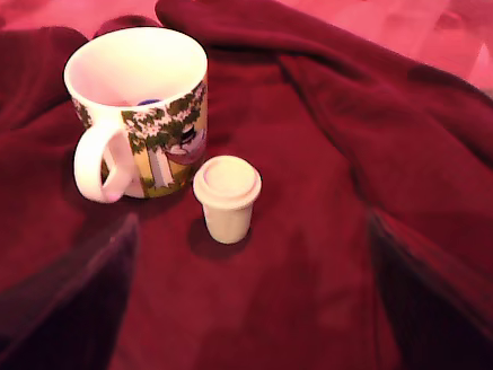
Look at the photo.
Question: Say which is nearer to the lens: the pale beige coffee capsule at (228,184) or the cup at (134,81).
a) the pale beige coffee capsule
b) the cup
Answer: a

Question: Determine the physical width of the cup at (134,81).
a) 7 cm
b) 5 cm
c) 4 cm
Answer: a

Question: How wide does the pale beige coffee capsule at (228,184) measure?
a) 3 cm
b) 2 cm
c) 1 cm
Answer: a

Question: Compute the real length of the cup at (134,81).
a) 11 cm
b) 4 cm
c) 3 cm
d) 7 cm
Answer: a

